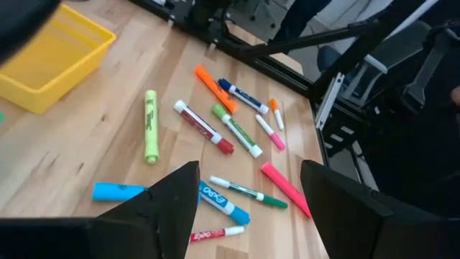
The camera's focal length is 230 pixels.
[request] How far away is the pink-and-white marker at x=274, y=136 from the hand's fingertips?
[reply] 14.2 in.
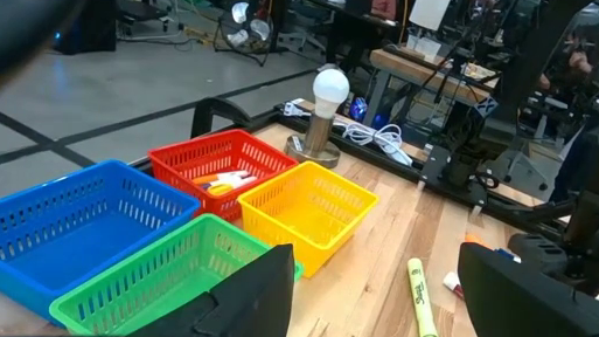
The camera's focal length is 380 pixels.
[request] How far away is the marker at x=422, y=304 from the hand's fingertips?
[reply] 12.7 in.
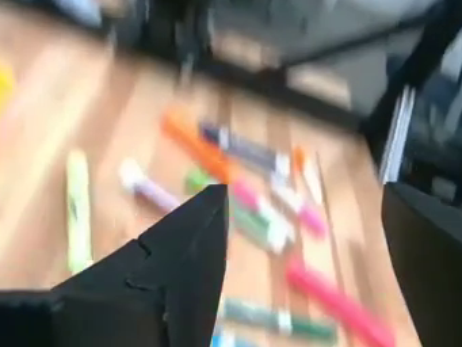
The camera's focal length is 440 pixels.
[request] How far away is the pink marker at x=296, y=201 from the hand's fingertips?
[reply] 15.9 in.
